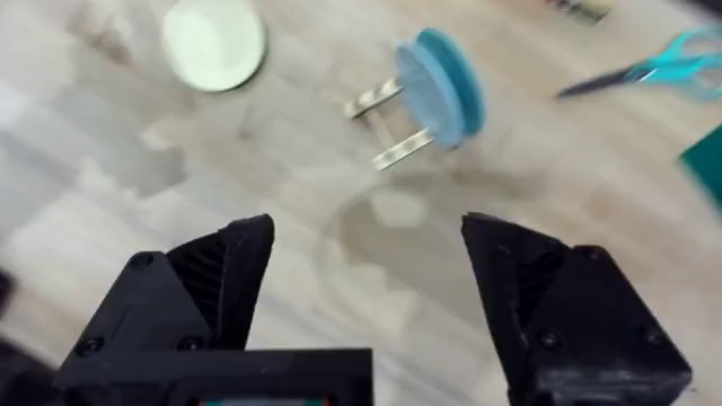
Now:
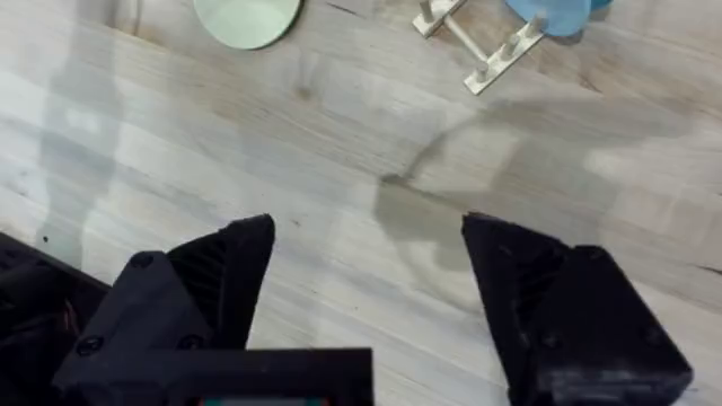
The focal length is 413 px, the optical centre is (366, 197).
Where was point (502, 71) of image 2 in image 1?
[401, 157]
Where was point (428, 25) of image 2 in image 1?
[354, 111]
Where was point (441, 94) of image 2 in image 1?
[356, 163]
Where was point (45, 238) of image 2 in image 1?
out of view
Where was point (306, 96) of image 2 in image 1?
[248, 138]
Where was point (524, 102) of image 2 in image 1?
[413, 182]
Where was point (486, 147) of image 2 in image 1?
[382, 210]
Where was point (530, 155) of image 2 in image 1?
[412, 222]
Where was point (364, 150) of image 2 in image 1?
[287, 194]
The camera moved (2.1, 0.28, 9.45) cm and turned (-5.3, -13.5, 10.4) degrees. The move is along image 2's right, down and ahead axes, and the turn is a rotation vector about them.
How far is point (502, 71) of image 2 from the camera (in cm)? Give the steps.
Match in image 1: (401, 157)
Lens distortion: small
With the camera's turn undone = (401, 157) rotated by (5.3, 13.5, -10.4) degrees = (492, 100)
Disparity in y = 100 - 71 = 29 px
Pixels from centre = 100 - 197 = -97 px
Depth = (focal length · move down - pixels from centre · move ahead) / disparity = (413 · 0.28 - (-97) · 9.45) / 29 = (115.64 - (-916.65)) / 29 = 1032.29 / 29 = 35.6 cm
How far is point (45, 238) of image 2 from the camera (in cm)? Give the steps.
Match in image 1: out of view, so can't triangulate
Estimated depth ≈ 51.1 cm
